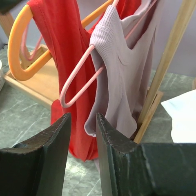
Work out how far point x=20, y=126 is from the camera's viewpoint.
55.1cm
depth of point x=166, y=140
51.1cm
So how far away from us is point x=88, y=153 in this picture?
39.9cm
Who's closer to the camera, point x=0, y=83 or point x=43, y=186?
point x=43, y=186
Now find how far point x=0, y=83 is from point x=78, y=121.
47.1cm
